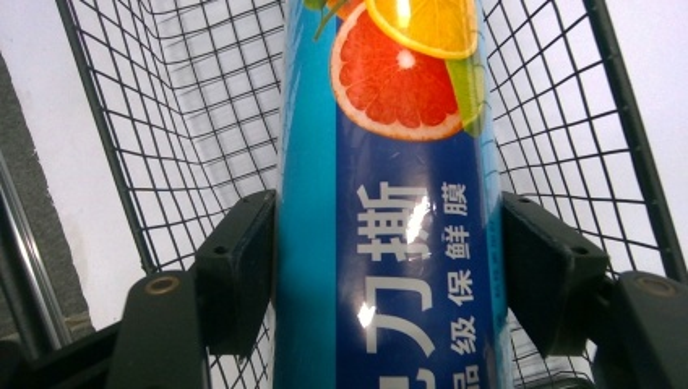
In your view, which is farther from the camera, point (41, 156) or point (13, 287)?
point (13, 287)

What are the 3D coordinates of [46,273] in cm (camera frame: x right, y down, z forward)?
(-82.5, 21.7, 96.6)

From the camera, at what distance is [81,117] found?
0.190 metres

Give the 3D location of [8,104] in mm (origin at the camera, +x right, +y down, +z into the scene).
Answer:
(-920, -248, 961)

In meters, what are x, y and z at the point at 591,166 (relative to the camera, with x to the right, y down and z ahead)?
(0.122, -0.014, 0.173)

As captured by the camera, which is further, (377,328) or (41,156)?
(41,156)

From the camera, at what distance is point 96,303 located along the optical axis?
0.628 feet

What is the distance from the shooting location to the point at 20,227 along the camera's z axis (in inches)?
37.28

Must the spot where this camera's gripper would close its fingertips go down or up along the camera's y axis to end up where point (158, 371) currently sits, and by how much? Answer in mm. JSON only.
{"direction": "down", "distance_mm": 17}

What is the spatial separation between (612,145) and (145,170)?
0.791ft

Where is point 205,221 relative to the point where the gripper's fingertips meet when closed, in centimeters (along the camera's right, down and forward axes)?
(-8.2, 0.6, 7.1)

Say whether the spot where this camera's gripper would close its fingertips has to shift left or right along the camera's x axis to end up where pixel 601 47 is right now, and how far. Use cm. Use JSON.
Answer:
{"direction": "right", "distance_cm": 6.1}

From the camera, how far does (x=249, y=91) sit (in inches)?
7.14

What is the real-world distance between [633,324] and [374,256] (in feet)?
0.140

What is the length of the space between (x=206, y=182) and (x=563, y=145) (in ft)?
0.596

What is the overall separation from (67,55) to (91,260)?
0.112m

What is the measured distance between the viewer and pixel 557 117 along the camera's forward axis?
0.568 feet

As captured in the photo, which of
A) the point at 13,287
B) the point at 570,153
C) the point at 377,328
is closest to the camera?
the point at 377,328

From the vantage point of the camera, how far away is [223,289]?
0.226ft

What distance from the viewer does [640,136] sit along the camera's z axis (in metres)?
0.094

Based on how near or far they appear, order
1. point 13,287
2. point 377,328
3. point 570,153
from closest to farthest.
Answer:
point 377,328 < point 570,153 < point 13,287

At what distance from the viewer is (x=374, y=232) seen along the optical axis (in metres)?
0.066

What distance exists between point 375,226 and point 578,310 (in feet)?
0.144

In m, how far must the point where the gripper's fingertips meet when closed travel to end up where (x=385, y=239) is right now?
0.048

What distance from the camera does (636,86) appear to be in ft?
0.555

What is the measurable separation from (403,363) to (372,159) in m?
0.038

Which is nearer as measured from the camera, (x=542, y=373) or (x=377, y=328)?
(x=377, y=328)
